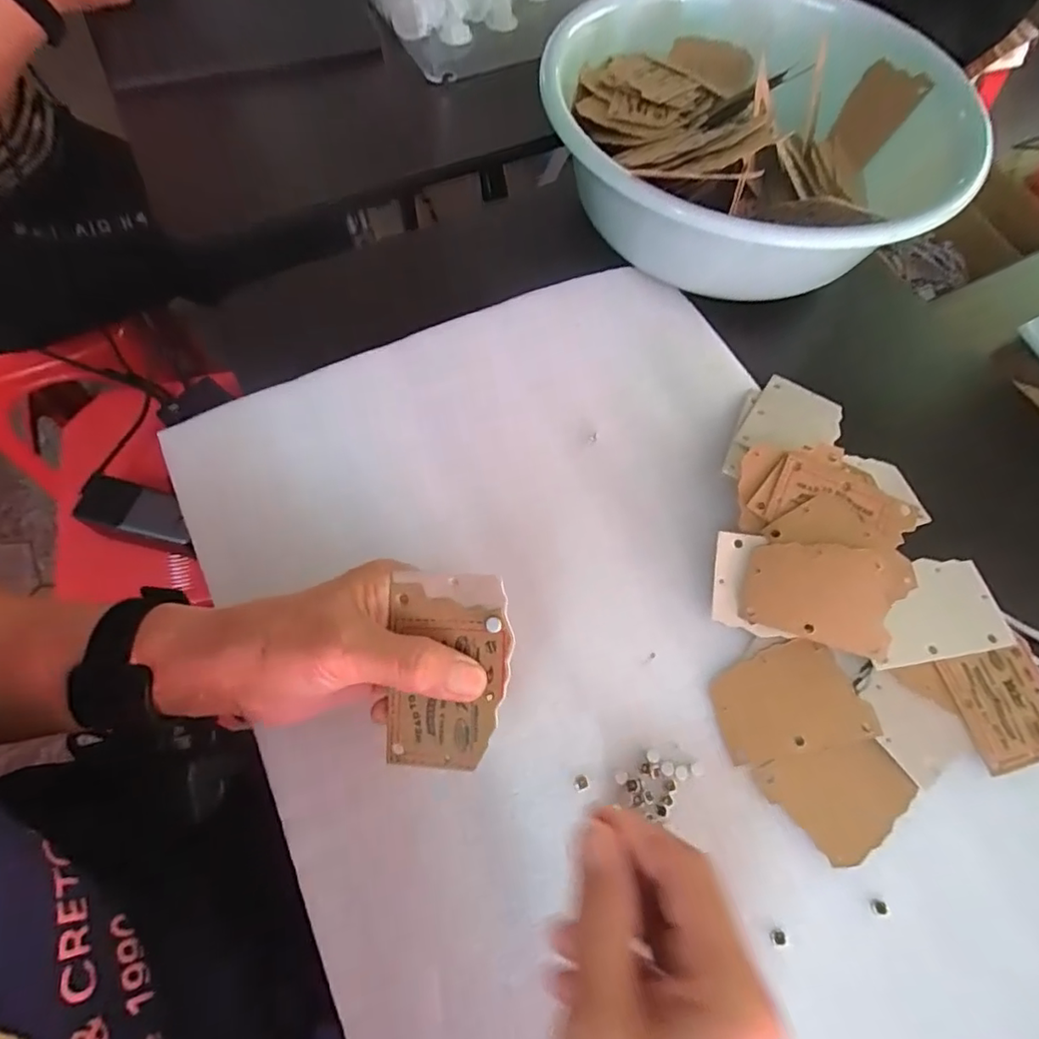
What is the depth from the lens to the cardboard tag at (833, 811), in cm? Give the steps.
Opposite edges: (759, 765), (856, 865)
Actual span across the line of sight ≈ 7.1 cm
Span in pixels = √((856 − 759)² + (865 − 765)²) = 139 px
Focal length ≈ 570 px
Distance = focal length × actual span / span in pixels = 570 × 7.1 / 139 = 29.1 cm
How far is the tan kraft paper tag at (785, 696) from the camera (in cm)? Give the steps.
Opposite edges: (724, 743), (871, 706)
Actual span across the line of sight ≈ 8.1 cm
Span in pixels = √((871 − 724)² + (743 − 706)²) = 152 px
Distance = focal length × actual span / span in pixels = 570 × 8.1 / 152 = 30.4 cm
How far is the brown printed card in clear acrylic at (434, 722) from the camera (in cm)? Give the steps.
Opposite edges: (451, 575), (448, 769)
Actual span across the line of sight ≈ 8.5 cm
Span in pixels = √((451 − 448)² + (769 − 575)²) = 194 px
Distance = focal length × actual span / span in pixels = 570 × 8.5 / 194 = 25.0 cm
